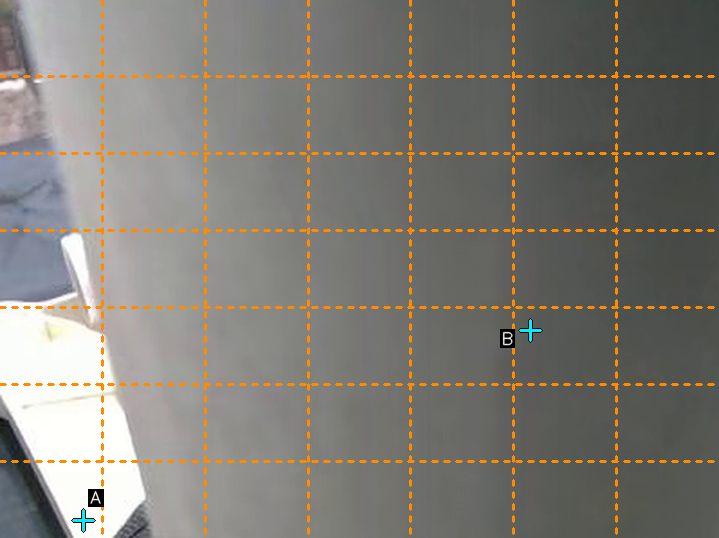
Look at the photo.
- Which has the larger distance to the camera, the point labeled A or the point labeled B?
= point labeled A
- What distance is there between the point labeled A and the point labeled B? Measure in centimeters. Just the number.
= 25.3
